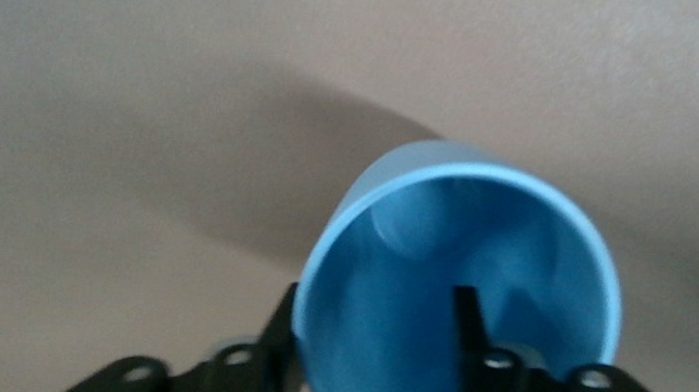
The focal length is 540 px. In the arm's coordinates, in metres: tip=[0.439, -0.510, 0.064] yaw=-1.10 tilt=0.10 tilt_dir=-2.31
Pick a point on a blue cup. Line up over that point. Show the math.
Blue cup: pixel (406, 328)
Spot straight below the gripper: (383, 303)
Gap right in the image ≈ 0.007 m
Gap up in the image ≈ -0.008 m
Image right, in the arm's axes = (cos(yaw), sin(yaw)) = (cos(-1.10), sin(-1.10)) = (0.454, -0.891)
Image up, in the arm's axes = (-sin(yaw), cos(yaw)) = (0.891, 0.454)
Move = gap right * image right + gap up * image up = 0.007 * (0.454, -0.891) + (-0.008) * (0.891, 0.454) = (-0.004, -0.010) m
New position = tip + move = (0.439, -0.510) + (-0.004, -0.010) = (0.435, -0.520) m
Distance to move = sqrt((-0.004)^2 + (-0.010)^2) = 0.011 m
Already lined up (within 0.02 m)? 0.011 < 0.02, so yes
